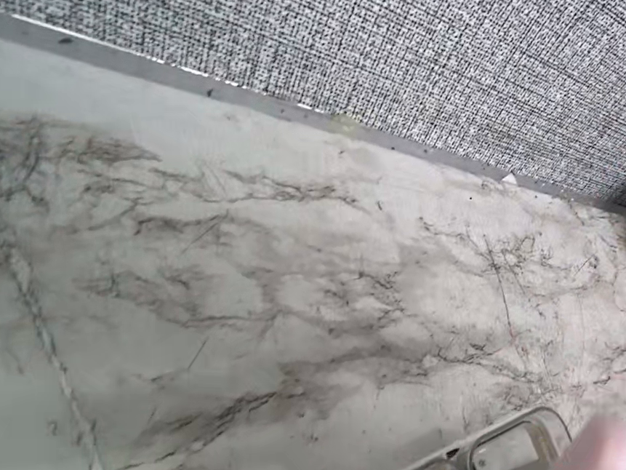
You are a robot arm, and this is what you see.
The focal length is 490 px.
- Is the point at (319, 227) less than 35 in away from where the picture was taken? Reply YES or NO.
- YES
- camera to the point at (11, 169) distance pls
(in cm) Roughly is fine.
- roughly 34 cm
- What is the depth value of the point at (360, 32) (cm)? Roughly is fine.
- roughly 44 cm
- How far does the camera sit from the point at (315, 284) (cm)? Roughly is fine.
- roughly 37 cm
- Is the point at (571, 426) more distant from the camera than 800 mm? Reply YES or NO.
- NO
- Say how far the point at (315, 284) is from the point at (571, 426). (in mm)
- roughly 249 mm
